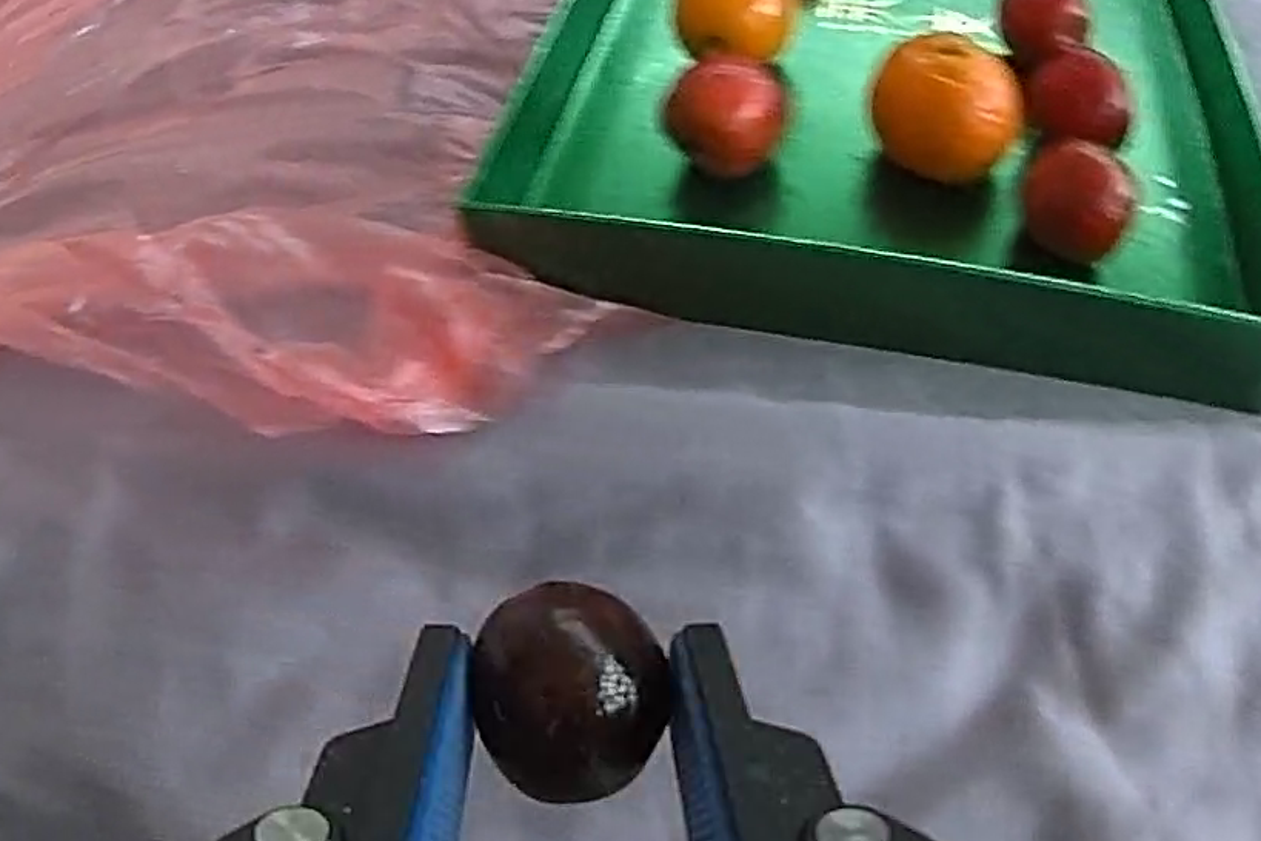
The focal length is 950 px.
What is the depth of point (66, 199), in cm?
32.0
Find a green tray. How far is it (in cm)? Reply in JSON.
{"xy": [844, 268], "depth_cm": 21.0}
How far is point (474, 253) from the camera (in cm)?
24.4
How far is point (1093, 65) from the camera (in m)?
0.232
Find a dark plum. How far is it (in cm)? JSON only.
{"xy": [570, 710], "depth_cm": 10.3}
